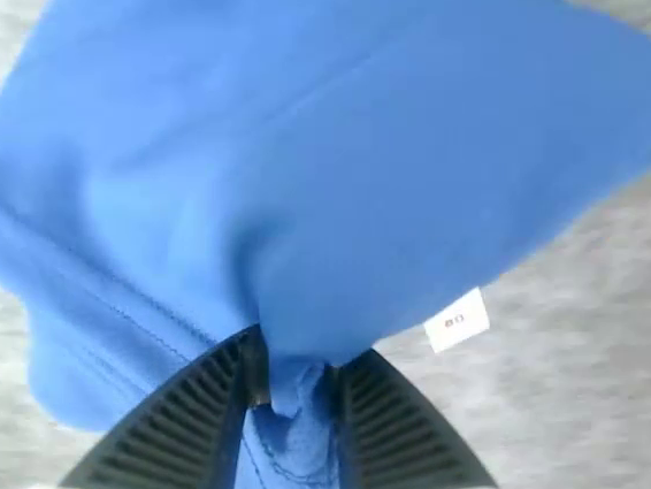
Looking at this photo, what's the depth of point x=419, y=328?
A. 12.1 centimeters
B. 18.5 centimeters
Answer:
B
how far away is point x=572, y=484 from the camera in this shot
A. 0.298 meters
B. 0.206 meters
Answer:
B
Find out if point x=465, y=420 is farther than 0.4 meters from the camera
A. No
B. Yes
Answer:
A
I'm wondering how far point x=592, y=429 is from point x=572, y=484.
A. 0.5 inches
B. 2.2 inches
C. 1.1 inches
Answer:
C
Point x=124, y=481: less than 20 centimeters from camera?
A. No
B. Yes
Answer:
B
